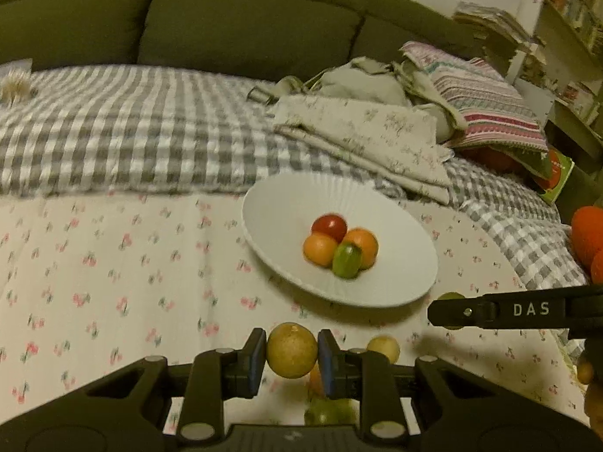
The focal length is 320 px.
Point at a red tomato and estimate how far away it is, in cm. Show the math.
Location: (329, 226)
Edges: (316, 219), (346, 231)
Span in the image = sqrt((346 - 316)^2 + (231 - 219)^2) = 32 px
Real span: about 3.4 cm
Distance = focal length * real span / span in the image = 320 * 3.4 / 32 = 34.0 cm
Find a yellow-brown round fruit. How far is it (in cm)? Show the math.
Location: (291, 351)
Edges: (292, 322), (292, 379)
Span in the image = 379 - 322 = 57 px
Real span: about 2.7 cm
Distance = focal length * real span / span in the image = 320 * 2.7 / 57 = 15.2 cm
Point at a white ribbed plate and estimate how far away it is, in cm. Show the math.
Location: (401, 281)
Edges: (243, 202), (435, 278)
Span in the image = sqrt((435 - 243)^2 + (278 - 202)^2) = 206 px
Real span: about 20.8 cm
Distance = focal length * real span / span in the image = 320 * 20.8 / 206 = 32.3 cm
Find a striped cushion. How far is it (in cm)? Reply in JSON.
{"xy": [488, 99], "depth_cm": 56.3}
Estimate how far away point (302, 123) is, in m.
0.423
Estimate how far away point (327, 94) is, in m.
0.628
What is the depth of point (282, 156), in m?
0.411
